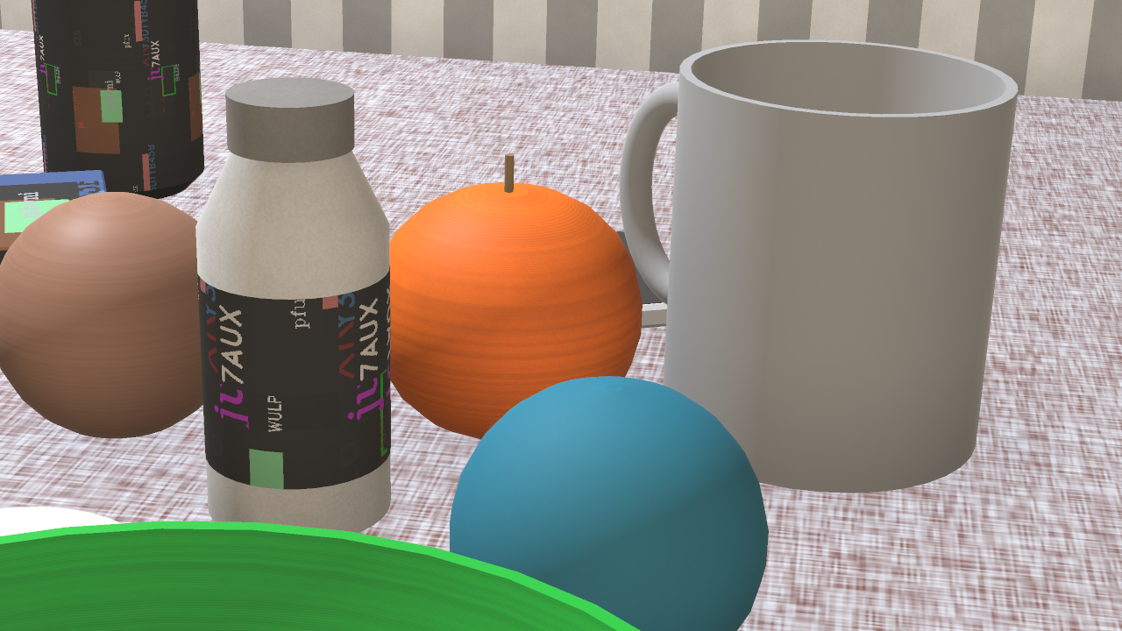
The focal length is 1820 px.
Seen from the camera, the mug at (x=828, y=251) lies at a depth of 457 millimeters.
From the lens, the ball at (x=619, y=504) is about 350 millimeters away.
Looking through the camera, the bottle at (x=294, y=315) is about 424 millimeters away.
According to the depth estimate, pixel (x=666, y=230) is 687 millimeters from the camera.
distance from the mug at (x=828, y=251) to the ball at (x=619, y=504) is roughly 132 millimeters
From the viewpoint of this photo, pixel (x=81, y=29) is 670 millimeters away.
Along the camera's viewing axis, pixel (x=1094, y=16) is 891 millimeters out.
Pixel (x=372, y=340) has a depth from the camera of 438 millimeters.
